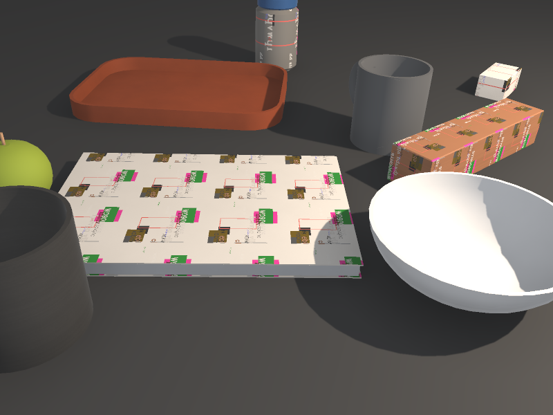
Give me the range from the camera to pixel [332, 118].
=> 628 mm.
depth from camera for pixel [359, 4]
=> 1154 mm.
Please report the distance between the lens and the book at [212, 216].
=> 426 mm.
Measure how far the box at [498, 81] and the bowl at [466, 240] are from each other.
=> 346 mm.
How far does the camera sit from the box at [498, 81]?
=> 678 mm.
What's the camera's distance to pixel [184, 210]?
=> 431 mm.
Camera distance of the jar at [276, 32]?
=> 726 mm.
